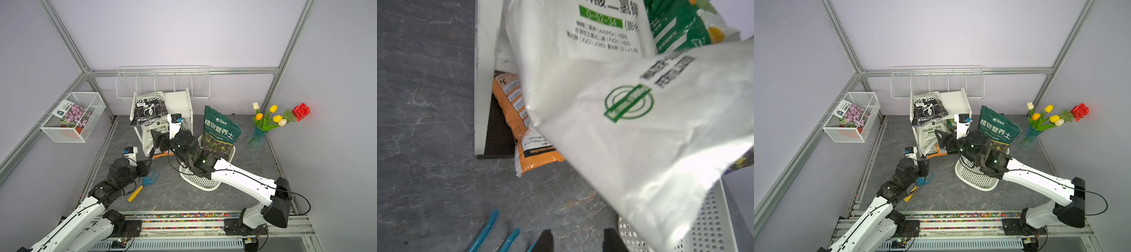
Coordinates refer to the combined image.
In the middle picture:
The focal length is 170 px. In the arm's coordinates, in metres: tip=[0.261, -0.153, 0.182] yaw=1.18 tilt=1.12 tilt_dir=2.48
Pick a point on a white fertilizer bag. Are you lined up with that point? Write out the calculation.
White fertilizer bag: pixel (581, 31)
Where the gripper would land if lowered straight down: (576, 237)
Error right in the picture ~ -0.017 m (as if seen from straight overhead; perspective puts the point's pixel right of the landing spot)
Error up in the picture ~ 0.129 m
Picture right, in the arm's axes = (cos(yaw), sin(yaw)) = (cos(1.18), sin(1.18)) = (0.381, 0.925)
Picture up, in the arm's axes = (-sin(yaw), cos(yaw)) = (-0.925, 0.381)
Move = error right * picture right + error up * picture up = -0.017 * (0.381, 0.925) + 0.129 * (-0.925, 0.381) = (-0.126, 0.033) m
Target = tip + move = (0.261, -0.153) + (-0.126, 0.033) = (0.135, -0.120) m
Distance to move = sqrt((-0.126)**2 + 0.033**2) = 0.130 m
Lined up (within 0.02 m)? 0.130 >= 0.02, so no
